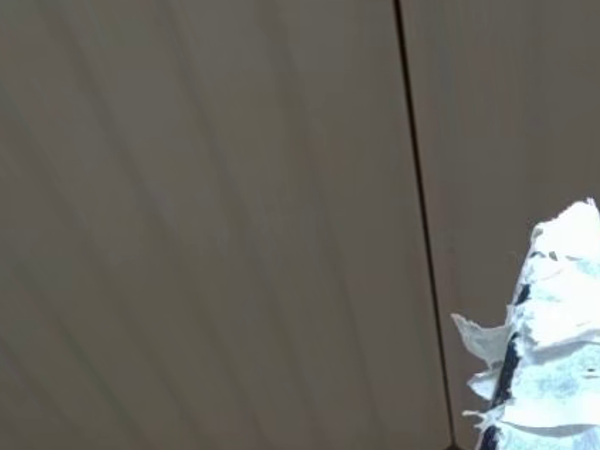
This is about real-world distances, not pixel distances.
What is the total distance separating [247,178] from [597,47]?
19.5 centimetres

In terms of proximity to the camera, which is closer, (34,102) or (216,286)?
(34,102)

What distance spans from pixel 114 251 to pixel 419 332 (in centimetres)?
19.1

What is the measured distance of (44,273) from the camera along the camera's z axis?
0.59 meters

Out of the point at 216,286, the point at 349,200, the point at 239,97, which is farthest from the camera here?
the point at 216,286

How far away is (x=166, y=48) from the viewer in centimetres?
44.5

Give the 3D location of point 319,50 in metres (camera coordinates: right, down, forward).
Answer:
(0.011, -0.078, 0.431)

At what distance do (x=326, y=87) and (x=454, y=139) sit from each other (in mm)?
69

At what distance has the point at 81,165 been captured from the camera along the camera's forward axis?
0.51 meters

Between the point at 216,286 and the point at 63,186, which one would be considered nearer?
the point at 63,186

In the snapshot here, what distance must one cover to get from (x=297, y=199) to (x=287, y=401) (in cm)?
23.0

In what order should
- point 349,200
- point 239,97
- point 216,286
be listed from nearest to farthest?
point 239,97
point 349,200
point 216,286

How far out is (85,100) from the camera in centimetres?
47.6

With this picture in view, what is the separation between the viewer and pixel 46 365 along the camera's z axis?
682mm

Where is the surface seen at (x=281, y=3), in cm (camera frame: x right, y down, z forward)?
(-0.6, -9.3, 41.5)

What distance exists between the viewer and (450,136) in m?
0.46

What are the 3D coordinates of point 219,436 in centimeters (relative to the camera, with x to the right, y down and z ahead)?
(-6.1, 16.7, 75.0)

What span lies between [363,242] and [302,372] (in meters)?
0.16

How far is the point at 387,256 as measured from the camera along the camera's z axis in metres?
0.55

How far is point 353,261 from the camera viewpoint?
554 mm

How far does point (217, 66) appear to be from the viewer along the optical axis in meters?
0.45

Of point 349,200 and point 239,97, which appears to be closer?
point 239,97

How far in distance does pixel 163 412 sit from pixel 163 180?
0.26 metres
